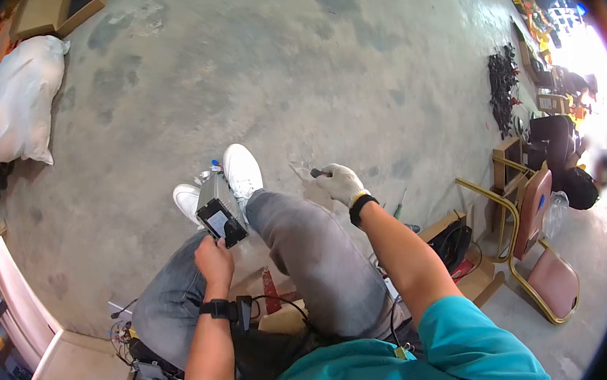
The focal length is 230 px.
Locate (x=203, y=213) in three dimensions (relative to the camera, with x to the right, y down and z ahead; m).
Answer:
(-0.209, 0.049, 0.438)

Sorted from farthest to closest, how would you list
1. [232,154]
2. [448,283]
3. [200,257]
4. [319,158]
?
[319,158]
[232,154]
[200,257]
[448,283]

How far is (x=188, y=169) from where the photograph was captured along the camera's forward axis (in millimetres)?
628

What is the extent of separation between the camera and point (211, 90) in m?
0.59

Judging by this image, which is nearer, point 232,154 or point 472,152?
point 232,154

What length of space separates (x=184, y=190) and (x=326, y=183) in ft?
1.39

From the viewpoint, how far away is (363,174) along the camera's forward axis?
798mm

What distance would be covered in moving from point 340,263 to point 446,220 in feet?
2.80

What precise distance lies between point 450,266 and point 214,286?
1.02 m

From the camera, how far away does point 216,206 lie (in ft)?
1.47

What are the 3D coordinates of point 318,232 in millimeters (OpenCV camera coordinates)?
(19, 54, 287)

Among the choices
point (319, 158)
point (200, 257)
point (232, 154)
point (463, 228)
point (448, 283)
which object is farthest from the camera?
point (463, 228)

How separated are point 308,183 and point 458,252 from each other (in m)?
0.79

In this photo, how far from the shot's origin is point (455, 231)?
33.41 inches

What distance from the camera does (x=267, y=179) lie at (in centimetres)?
72.1

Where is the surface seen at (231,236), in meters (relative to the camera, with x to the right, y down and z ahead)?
(-0.159, 0.103, 0.478)

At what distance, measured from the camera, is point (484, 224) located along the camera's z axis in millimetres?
951

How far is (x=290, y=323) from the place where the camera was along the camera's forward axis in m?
0.48

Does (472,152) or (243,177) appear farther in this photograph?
(472,152)

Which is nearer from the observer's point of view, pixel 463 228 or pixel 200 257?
pixel 200 257

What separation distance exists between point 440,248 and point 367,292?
794 mm

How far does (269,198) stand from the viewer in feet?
1.55

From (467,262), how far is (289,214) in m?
1.04
